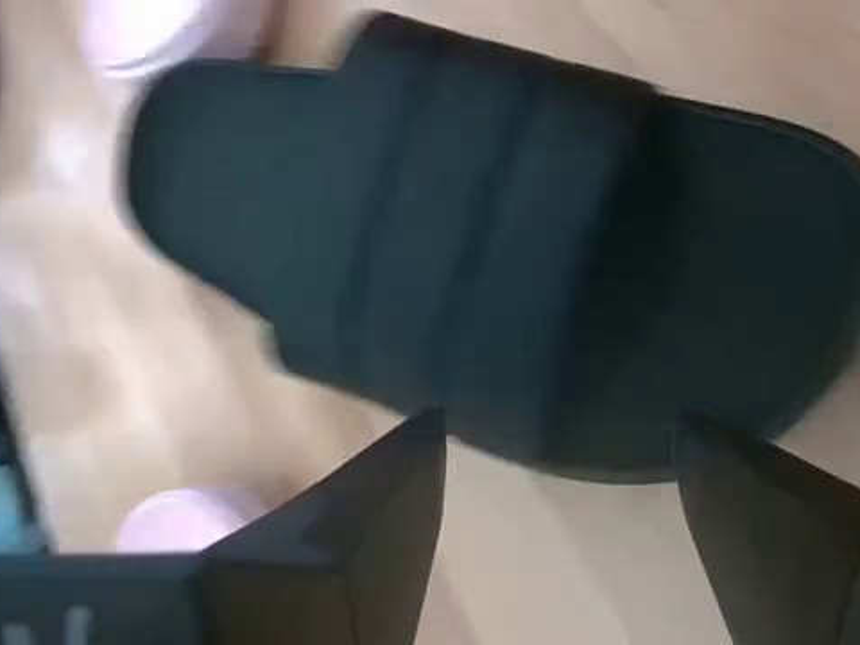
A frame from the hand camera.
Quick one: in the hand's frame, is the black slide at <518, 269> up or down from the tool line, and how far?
2.4 cm up
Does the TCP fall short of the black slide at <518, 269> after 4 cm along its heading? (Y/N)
N
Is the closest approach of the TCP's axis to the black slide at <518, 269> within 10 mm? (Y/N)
N
